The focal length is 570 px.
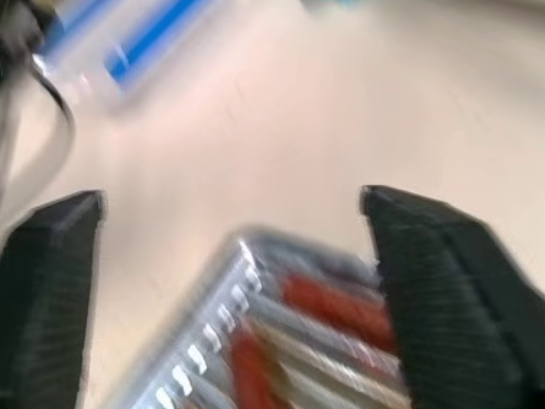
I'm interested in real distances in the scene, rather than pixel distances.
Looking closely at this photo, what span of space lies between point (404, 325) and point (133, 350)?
27.2 centimetres

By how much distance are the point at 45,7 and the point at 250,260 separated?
17.6 cm

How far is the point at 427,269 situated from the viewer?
0.081m

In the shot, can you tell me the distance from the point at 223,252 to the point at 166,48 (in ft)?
0.662

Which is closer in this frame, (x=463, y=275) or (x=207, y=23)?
(x=463, y=275)

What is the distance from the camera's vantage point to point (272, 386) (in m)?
0.265

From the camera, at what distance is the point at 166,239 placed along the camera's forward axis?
0.386 m

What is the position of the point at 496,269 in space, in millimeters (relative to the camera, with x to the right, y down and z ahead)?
(27, 8, 74)

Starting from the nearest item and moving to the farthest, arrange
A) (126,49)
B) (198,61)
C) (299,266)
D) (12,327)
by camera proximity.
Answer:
(12,327) < (299,266) < (126,49) < (198,61)

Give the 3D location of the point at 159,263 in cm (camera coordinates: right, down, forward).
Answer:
(-7.4, 3.9, 37.3)

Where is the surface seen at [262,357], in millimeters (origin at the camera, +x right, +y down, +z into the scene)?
(-5, 73, 280)

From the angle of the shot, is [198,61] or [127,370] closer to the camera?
[127,370]

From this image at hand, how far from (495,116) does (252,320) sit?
178mm

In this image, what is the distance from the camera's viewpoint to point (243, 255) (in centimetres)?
34.2

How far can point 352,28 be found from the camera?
457mm

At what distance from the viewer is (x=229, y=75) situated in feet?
1.615

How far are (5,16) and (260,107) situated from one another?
238mm

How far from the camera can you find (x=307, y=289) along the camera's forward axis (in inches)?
11.96

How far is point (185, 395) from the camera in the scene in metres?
0.291

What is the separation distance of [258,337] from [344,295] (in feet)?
0.157

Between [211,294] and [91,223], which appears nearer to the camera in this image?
[91,223]

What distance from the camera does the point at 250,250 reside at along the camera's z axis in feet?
1.121

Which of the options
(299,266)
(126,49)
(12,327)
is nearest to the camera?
(12,327)
